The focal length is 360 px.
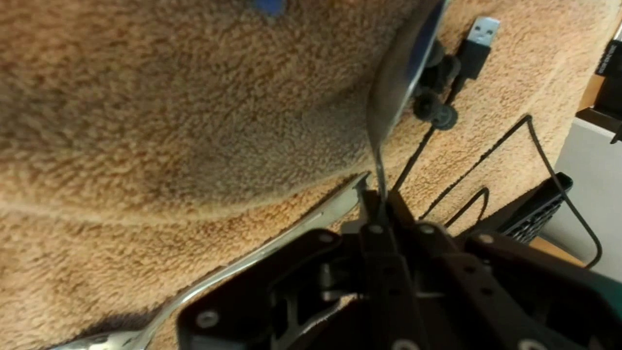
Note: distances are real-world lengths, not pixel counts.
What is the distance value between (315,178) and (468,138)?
0.424 feet

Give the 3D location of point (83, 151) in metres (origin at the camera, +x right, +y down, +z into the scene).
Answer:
(-0.065, -0.007, 0.100)

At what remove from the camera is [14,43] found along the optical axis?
8.2 cm

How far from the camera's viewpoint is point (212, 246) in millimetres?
153

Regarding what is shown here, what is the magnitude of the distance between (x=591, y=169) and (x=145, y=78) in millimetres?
1897

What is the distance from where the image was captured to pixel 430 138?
0.694 feet

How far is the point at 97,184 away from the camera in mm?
107

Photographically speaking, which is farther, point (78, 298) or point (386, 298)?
point (78, 298)

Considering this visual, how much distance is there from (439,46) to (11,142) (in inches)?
6.08

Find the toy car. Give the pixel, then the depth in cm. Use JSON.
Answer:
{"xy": [434, 87], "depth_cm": 17.1}

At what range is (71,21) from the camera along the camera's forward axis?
0.086 m

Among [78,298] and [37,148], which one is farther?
[78,298]

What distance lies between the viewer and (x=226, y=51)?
0.111 m

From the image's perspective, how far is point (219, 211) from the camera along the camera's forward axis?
0.456 feet

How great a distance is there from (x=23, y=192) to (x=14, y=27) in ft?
0.137

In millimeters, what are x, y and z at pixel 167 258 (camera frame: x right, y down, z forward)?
(-59, 33, 143)

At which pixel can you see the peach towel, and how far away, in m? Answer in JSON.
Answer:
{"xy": [122, 170], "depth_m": 0.109}

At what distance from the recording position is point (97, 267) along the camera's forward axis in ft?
0.421

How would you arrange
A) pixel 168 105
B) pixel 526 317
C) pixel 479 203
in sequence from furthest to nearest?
pixel 479 203 → pixel 168 105 → pixel 526 317

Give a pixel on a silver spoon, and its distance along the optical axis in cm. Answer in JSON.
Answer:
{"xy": [388, 102], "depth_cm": 14.9}
